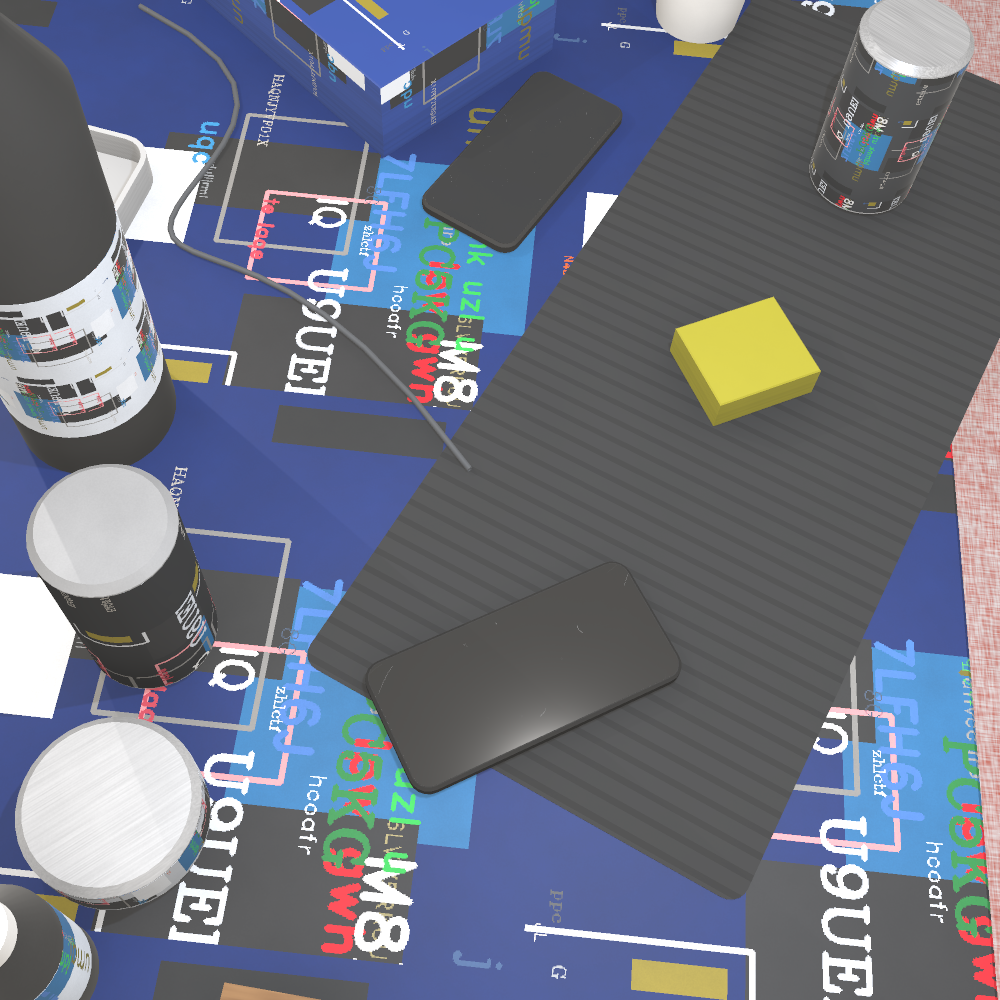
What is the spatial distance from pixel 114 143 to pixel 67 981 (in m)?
0.51

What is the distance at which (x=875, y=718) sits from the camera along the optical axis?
0.66 meters

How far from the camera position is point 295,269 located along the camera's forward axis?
0.79 m

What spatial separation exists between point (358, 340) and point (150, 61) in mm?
273

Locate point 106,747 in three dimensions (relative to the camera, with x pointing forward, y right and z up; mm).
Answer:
(605, -185, -116)

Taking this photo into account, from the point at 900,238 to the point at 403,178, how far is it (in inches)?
12.57

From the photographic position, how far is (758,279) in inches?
31.38

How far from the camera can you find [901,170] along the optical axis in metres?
0.79

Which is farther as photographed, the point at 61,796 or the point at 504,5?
the point at 504,5

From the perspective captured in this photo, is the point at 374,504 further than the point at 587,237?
No

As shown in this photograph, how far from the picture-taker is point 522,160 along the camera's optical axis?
82.5cm

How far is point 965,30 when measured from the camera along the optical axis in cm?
73.4

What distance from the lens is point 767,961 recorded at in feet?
1.98

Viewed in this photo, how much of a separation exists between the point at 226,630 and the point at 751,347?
0.34 m

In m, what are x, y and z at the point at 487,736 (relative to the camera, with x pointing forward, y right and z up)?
(0.642, -0.006, -0.118)

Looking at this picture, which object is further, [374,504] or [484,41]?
[484,41]

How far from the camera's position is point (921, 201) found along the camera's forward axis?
0.83 meters
